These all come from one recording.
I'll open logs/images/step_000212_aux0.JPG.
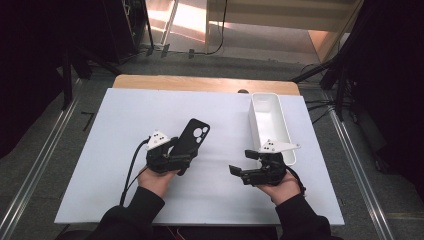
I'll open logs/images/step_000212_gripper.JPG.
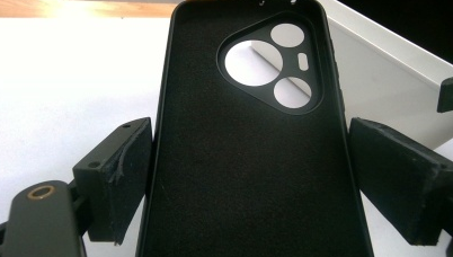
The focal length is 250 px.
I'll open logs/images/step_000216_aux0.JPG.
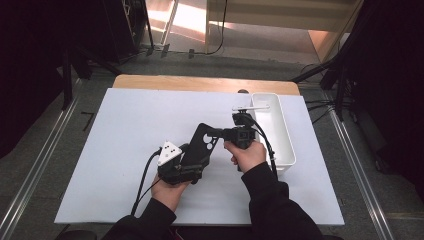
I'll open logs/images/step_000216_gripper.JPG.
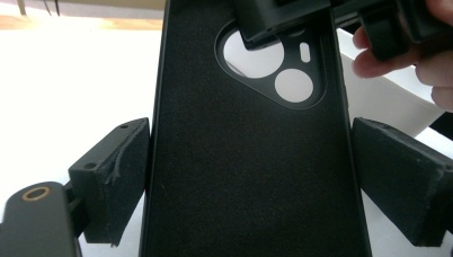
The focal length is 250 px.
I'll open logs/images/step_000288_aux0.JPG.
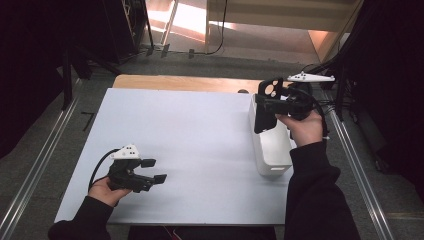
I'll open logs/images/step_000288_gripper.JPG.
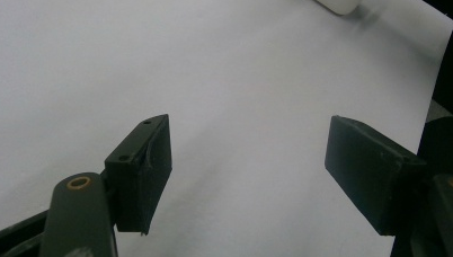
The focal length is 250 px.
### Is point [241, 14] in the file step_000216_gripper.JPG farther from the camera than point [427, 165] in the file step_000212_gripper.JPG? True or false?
true

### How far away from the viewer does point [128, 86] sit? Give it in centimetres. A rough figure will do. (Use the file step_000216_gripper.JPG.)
~27 centimeters

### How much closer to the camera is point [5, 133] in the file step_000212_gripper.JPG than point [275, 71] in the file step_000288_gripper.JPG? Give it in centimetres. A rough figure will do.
7 centimeters

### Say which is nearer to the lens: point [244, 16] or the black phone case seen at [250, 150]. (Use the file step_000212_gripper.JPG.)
the black phone case seen at [250, 150]

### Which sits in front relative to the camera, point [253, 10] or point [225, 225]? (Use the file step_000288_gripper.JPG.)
point [225, 225]

